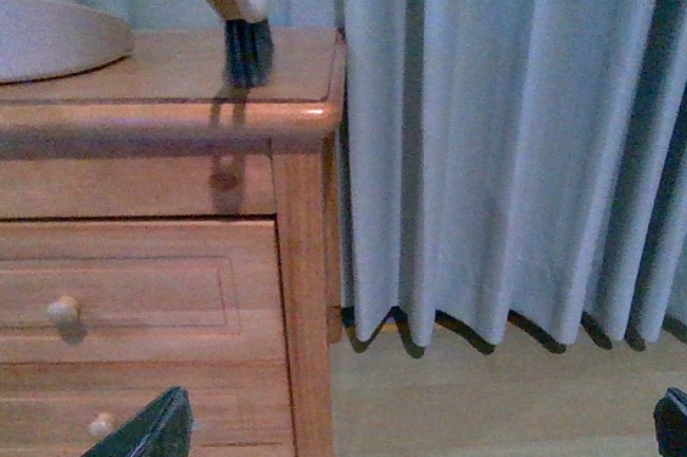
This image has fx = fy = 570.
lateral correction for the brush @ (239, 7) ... Left.
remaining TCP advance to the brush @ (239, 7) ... 42.0cm.
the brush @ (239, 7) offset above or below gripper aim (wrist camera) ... Up: 3.2cm.
